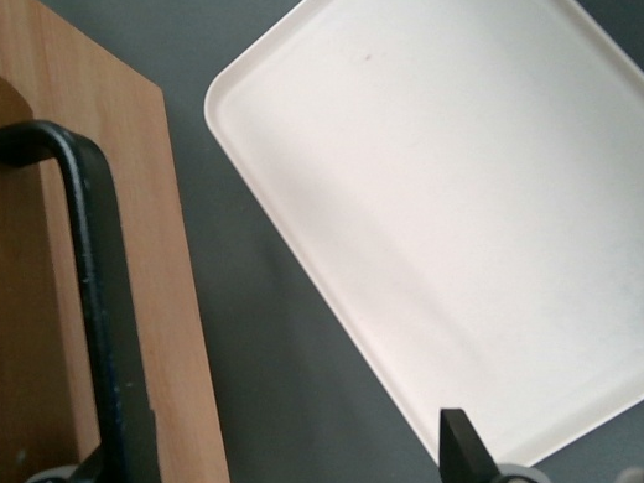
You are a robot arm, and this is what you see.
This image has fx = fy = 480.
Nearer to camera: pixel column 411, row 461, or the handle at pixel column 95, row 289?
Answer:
The handle at pixel column 95, row 289.
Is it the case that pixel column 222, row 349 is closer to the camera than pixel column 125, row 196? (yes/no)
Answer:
No.
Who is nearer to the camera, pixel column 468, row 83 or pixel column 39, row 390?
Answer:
Pixel column 39, row 390.
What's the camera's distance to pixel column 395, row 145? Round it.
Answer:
~37 centimeters.
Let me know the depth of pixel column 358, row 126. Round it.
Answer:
~38 centimeters.
